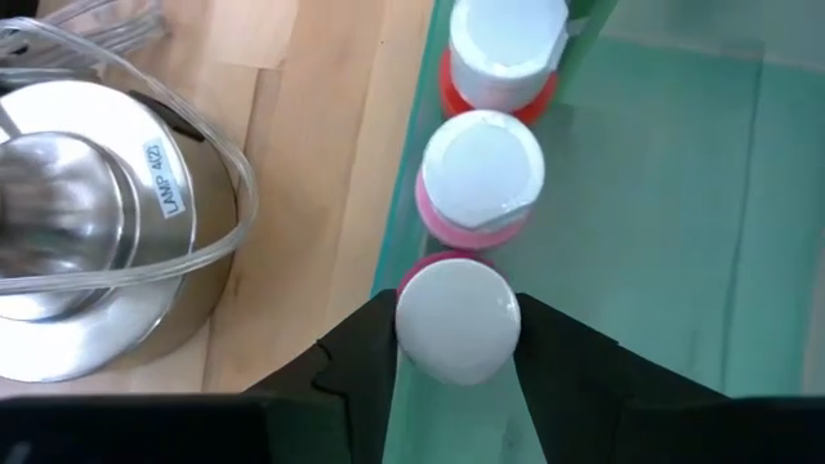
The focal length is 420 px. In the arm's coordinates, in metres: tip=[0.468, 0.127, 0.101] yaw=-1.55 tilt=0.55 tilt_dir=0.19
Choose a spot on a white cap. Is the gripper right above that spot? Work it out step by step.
White cap: pixel (459, 320)
Spot straight below the gripper: (454, 308)
Error right in the image: about 0.002 m
Error up in the image: about -0.003 m
Image right, in the arm's axes = (cos(yaw), sin(yaw)) = (cos(-1.55), sin(-1.55)) = (0.021, -1.000)
Image up, in the arm's axes = (-sin(yaw), cos(yaw)) = (1.000, 0.021)
Move = error right * image right + error up * image up = 0.002 * (0.021, -1.000) + (-0.003) * (1.000, 0.021) = (-0.003, -0.002) m
Goal = tip + move = (0.468, 0.127) + (-0.003, -0.002) = (0.465, 0.125) m
Distance to move = sqrt((-0.003)^2 + (-0.002)^2) = 0.004 m
Lined up (within 0.02 m)? 0.004 < 0.02, so yes
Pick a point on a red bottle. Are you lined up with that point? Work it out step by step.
Red bottle: pixel (507, 52)
Spot straight below the gripper: (454, 308)
Error right in the image: about 0.013 m
Error up in the image: about 0.053 m
Image right, in the arm's axes = (cos(yaw), sin(yaw)) = (cos(-1.55), sin(-1.55)) = (0.021, -1.000)
Image up, in the arm's axes = (-sin(yaw), cos(yaw)) = (1.000, 0.021)
Move = error right * image right + error up * image up = 0.013 * (0.021, -1.000) + 0.053 * (1.000, 0.021) = (0.053, -0.012) m
Goal = tip + move = (0.468, 0.127) + (0.053, -0.012) = (0.521, 0.115) m
Distance to move = sqrt(0.053^2 + (-0.012)^2) = 0.054 m
Lined up (within 0.02 m)? 0.054 >= 0.02, so no
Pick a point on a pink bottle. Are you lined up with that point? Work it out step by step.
Pink bottle: pixel (480, 174)
Spot straight below the gripper: (454, 308)
Error right in the image: about 0.007 m
Error up in the image: about 0.027 m
Image right, in the arm's axes = (cos(yaw), sin(yaw)) = (cos(-1.55), sin(-1.55)) = (0.021, -1.000)
Image up, in the arm's axes = (-sin(yaw), cos(yaw)) = (1.000, 0.021)
Move = error right * image right + error up * image up = 0.007 * (0.021, -1.000) + 0.027 * (1.000, 0.021) = (0.027, -0.006) m
Goal = tip + move = (0.468, 0.127) + (0.027, -0.006) = (0.495, 0.121) m
Distance to move = sqrt(0.027^2 + (-0.006)^2) = 0.028 m
Lined up (within 0.02 m)? 0.028 >= 0.02, so no
